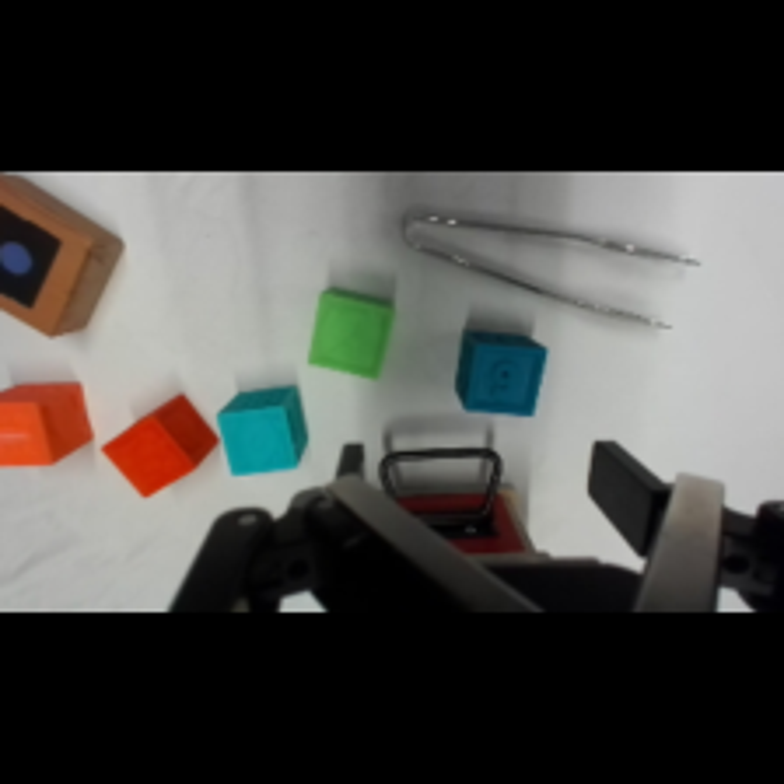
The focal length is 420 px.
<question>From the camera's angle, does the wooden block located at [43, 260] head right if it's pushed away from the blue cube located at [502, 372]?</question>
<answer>No</answer>
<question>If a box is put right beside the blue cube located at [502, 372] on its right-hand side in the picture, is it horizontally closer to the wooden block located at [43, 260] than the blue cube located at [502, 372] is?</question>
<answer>No</answer>
